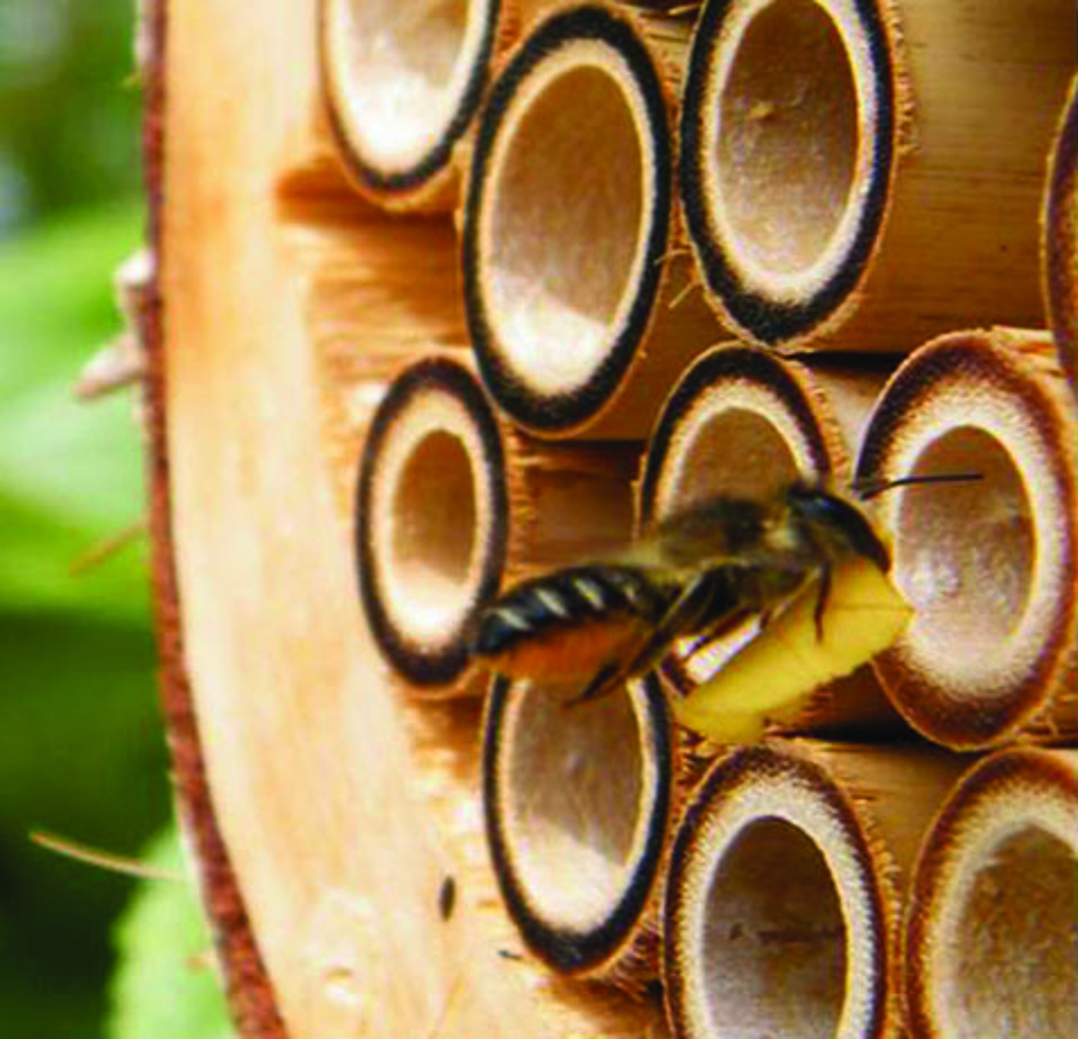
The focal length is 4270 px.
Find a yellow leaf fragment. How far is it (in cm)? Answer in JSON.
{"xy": [798, 656], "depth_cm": 11.5}
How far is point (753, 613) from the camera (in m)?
0.117
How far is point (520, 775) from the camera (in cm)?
13.3
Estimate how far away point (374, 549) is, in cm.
14.1
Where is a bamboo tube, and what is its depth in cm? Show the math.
Location: (760, 459)
Edge pixels: (737, 346), (796, 726)
Size in the image = √((796 − 737)² + (726 − 346)²) = 385 px
Real size ≈ 1.1 cm
Depth = focal length × real size / size in the image = 4270 × 1.1 / 385 = 12.2 cm
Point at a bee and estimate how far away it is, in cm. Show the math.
Location: (690, 588)
Edge pixels: (473, 656), (961, 475)
Size in the image = √((961 − 473)² + (656 − 475)²) = 520 px
Real size ≈ 1.4 cm
Depth = focal length × real size / size in the image = 4270 × 1.4 / 520 = 11.5 cm
